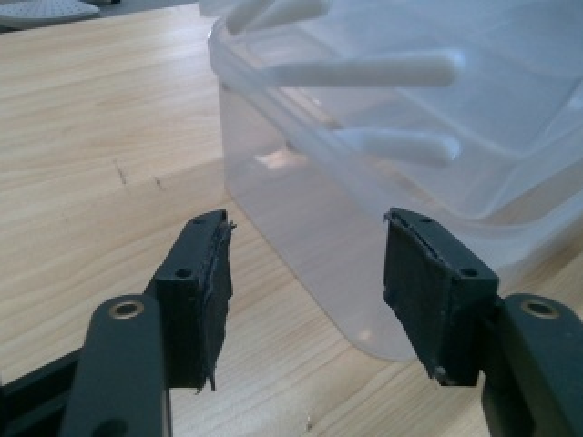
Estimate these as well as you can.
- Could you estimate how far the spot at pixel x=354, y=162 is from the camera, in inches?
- 6.4 inches
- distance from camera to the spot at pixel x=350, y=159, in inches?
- 6.4 inches
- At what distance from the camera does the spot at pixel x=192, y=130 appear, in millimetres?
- 315 millimetres
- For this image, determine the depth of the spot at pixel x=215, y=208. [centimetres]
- 26.0 centimetres
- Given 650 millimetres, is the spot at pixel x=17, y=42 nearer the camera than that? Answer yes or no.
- yes
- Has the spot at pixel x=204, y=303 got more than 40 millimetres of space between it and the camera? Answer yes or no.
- yes
